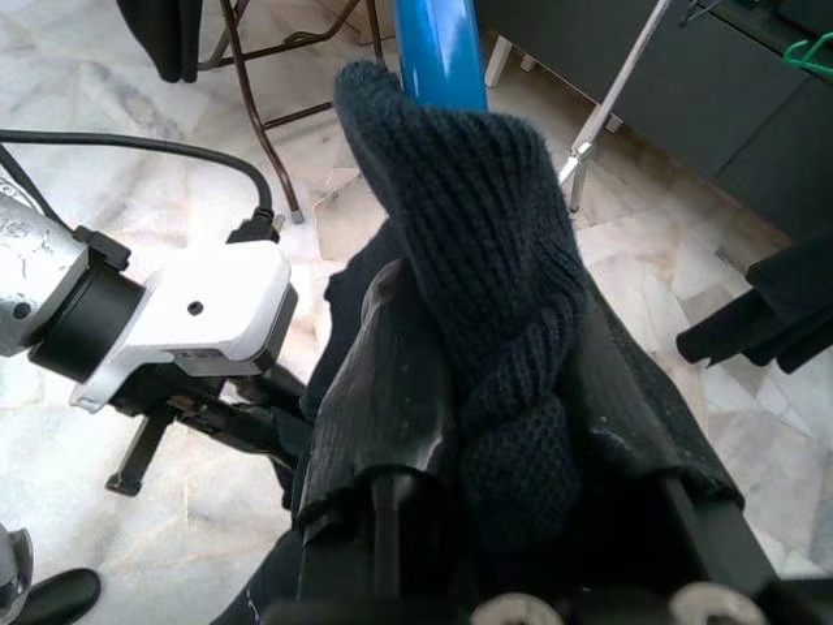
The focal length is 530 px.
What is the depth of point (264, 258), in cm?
21.4
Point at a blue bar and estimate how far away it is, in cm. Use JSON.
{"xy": [437, 38], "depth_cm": 7.3}
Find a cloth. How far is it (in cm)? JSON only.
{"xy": [163, 25], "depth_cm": 81.0}
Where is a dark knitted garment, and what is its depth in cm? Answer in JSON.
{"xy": [464, 182], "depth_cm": 5.6}
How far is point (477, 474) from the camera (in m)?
0.059
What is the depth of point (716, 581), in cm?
6.3
